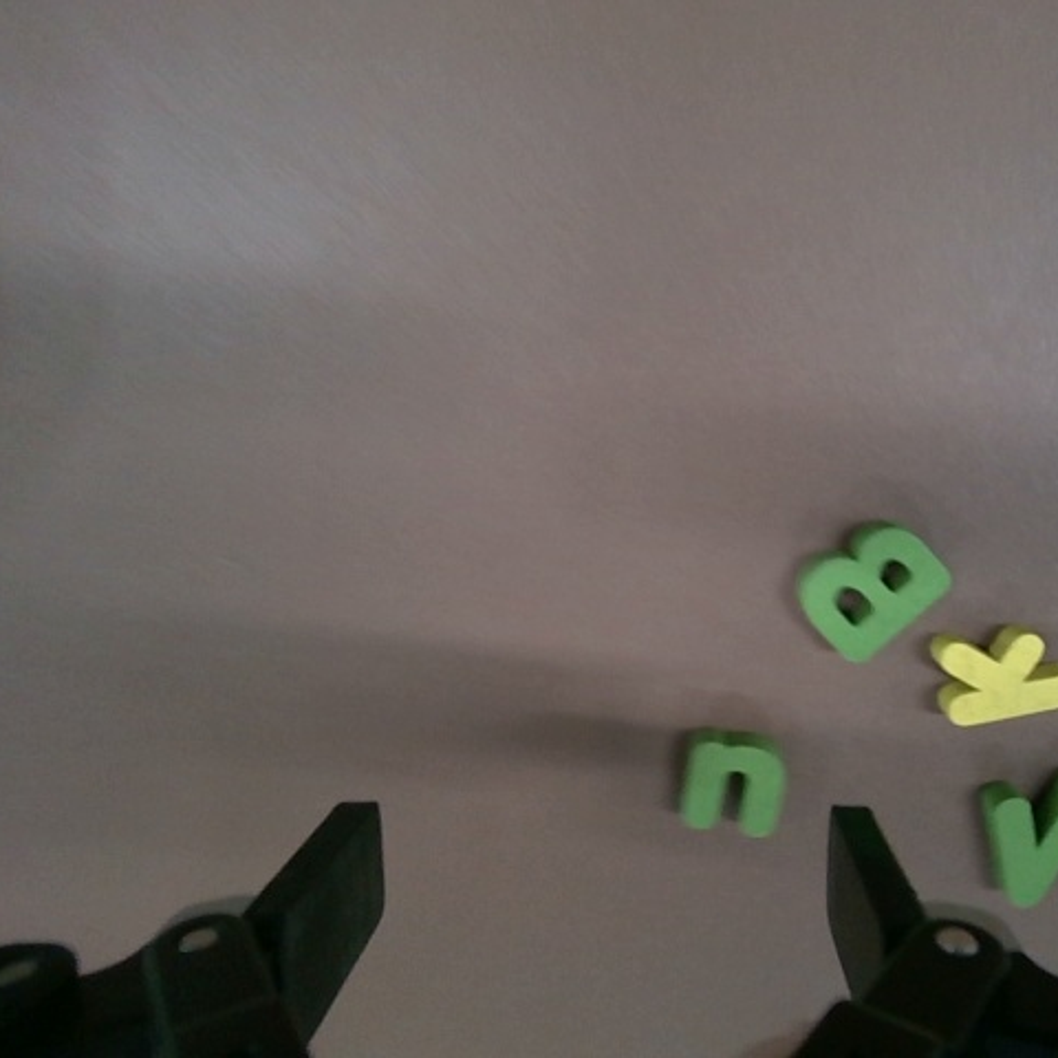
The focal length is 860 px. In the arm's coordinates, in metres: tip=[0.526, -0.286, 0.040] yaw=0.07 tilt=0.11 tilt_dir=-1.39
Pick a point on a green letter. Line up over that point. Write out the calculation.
Green letter: at (721, 754)
Spot straight below the gripper: (613, 748)
Error right in the picture ≈ 0.026 m
Error up in the picture ≈ 0.002 m
Picture right, in the arm's axes = (cos(yaw), sin(yaw)) = (cos(0.07), sin(0.07)) = (0.998, 0.070)
Picture up, in the arm's axes = (-sin(yaw), cos(yaw)) = (-0.070, 0.998)
Move = error right * picture right + error up * picture up = 0.026 * (0.998, 0.070) + 0.002 * (-0.070, 0.998) = (0.026, 0.004) m
Goal = tip + move = (0.526, -0.286) + (0.026, 0.004) = (0.552, -0.282) m
Length of the move = sqrt(0.026^2 + 0.004^2) = 0.026 m
Lined up before moving (within 0.02 m)? 0.026 >= 0.02, so no
